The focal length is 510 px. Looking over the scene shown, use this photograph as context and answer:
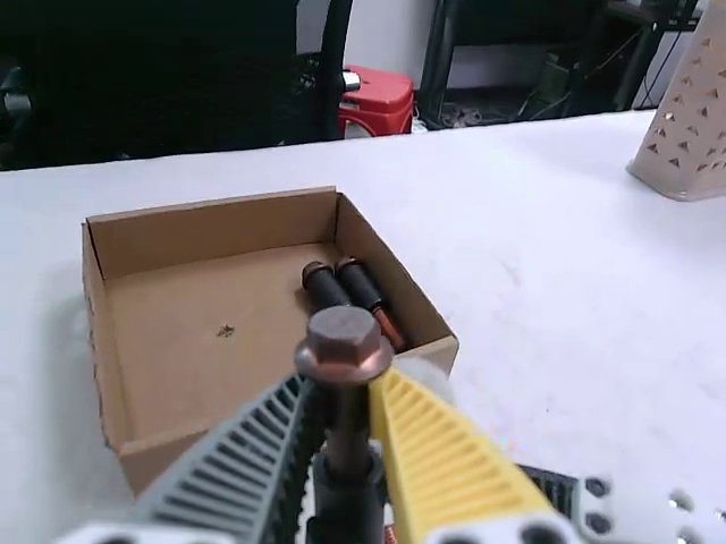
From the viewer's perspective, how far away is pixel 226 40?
680mm

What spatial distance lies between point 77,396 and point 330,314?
0.199 meters

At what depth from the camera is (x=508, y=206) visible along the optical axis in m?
0.436

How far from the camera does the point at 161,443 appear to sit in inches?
7.57

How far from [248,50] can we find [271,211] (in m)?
0.473

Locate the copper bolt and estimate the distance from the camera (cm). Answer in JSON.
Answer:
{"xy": [345, 340], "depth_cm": 10.6}

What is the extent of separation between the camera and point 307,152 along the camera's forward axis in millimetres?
480

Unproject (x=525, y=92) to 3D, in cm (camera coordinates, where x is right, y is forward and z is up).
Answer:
(70.4, 223.9, 78.9)

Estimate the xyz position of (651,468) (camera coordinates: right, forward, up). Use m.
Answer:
(0.140, 0.251, -0.095)

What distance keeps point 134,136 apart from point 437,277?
536 millimetres

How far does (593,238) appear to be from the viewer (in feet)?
1.338

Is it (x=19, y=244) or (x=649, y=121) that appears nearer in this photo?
(x=19, y=244)

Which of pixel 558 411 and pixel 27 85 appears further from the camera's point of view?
pixel 27 85

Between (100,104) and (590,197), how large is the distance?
0.596 m

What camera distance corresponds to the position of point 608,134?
58.8 centimetres

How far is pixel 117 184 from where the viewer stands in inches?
16.04

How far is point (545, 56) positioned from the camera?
2156mm

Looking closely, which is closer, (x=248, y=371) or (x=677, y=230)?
(x=248, y=371)
